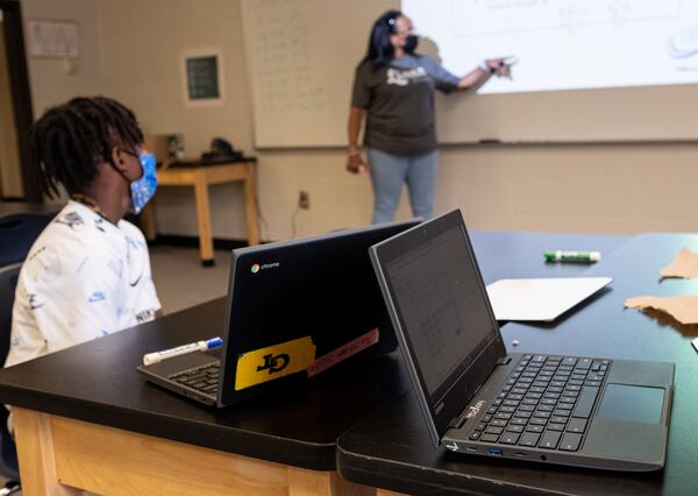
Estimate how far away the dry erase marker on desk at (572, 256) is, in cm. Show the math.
Edges: (543, 256), (600, 257)
Actual size: about 13.2 cm
Size in pixels = sqrt((600 - 543)^2 + (257 - 256)^2) = 57 px
Focal length: about 750 px
Depth = focal length * actual size / size in pixels = 750 * 13.2 / 57 = 173.7 cm
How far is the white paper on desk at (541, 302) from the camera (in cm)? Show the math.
Edges: (486, 285), (610, 283)
Actual size: about 22.9 cm
Size in pixels = sqrt((610 - 486)^2 + (285 - 283)^2) = 124 px
Depth = focal length * actual size / size in pixels = 750 * 22.9 / 124 = 138.5 cm
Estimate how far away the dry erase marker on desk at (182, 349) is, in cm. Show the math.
Edges: (142, 360), (222, 341)
Actual size: about 12.6 cm
Size in pixels = sqrt((222 - 142)^2 + (360 - 341)^2) = 82 px
Depth = focal length * actual size / size in pixels = 750 * 12.6 / 82 = 115.2 cm
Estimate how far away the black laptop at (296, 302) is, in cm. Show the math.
Edges: (139, 371), (420, 222)
Actual size: about 41.4 cm
Size in pixels = sqrt((420 - 139)^2 + (371 - 222)^2) = 318 px
Depth = focal length * actual size / size in pixels = 750 * 41.4 / 318 = 97.6 cm
